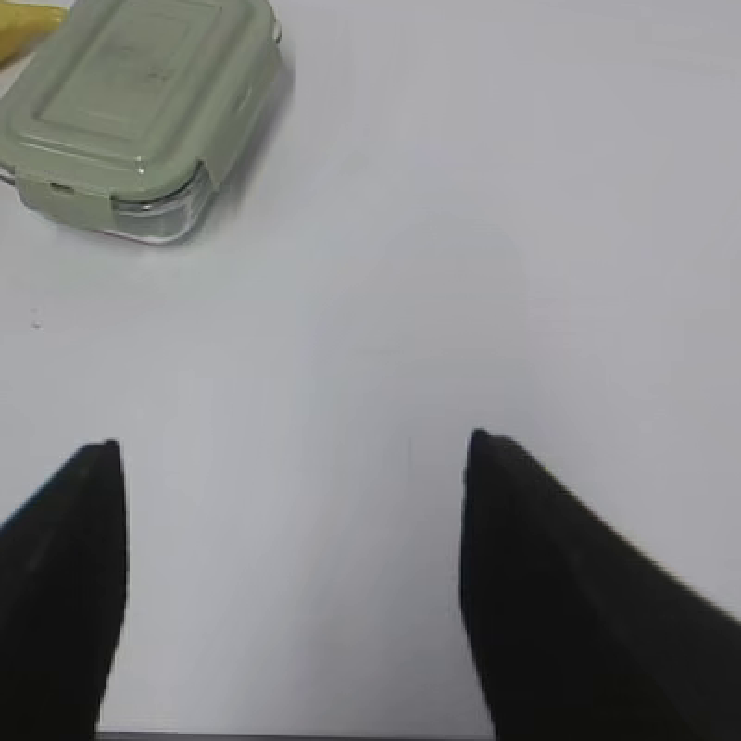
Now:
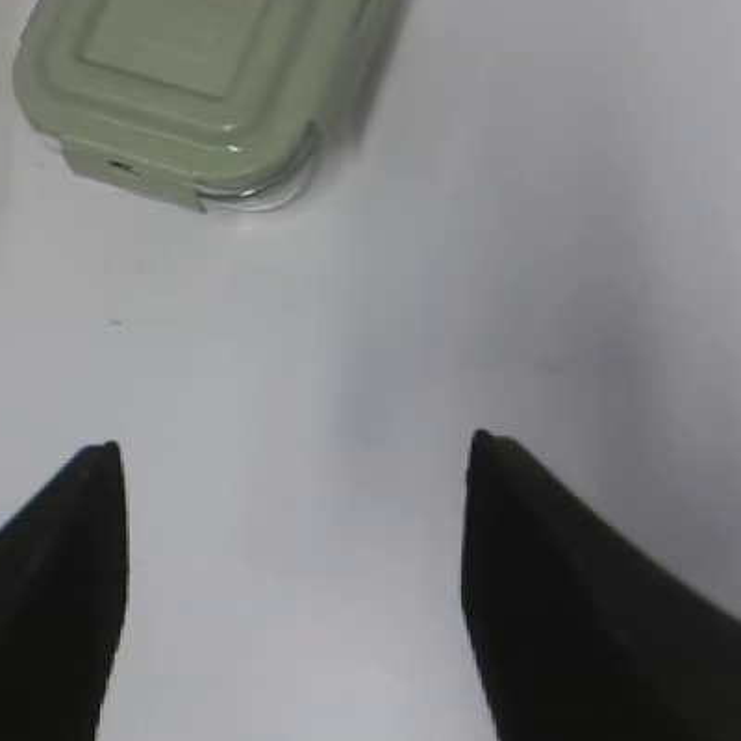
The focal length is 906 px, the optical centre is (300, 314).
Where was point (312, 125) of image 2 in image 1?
[201, 163]
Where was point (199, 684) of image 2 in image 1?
hidden
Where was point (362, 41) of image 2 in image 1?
[240, 122]
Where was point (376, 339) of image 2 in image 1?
[247, 336]
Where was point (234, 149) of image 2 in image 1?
[142, 171]
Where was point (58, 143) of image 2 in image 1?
[13, 175]
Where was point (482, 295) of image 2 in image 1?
[327, 306]
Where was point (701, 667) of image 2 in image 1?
on the gripper
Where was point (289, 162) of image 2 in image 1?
[184, 184]
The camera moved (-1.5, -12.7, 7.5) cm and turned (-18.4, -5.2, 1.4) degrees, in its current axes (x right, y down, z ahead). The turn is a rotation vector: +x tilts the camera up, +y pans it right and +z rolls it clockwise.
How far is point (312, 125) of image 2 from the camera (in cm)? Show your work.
In image 1: (201, 163)
Lens distortion: small
Corrected for the turn = (201, 163) rotated by (18.4, 5.2, -1.4) degrees = (270, -161)
Shift in y = -161 - 125 = -286 px
Pixels from centre = -161 - 314 = -475 px
Depth = (focal length * move down - pixels from centre * move ahead) / shift = (906 * (-12.7) - (-475) * 7.5) / (-286) = (-11506.2 - (-3562.5)) / (-286) = -7943.7 / (-286) = 27.8 cm
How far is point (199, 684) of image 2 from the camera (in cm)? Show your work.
In image 1: hidden, so can't triangulate
Depth: about 29.2 cm
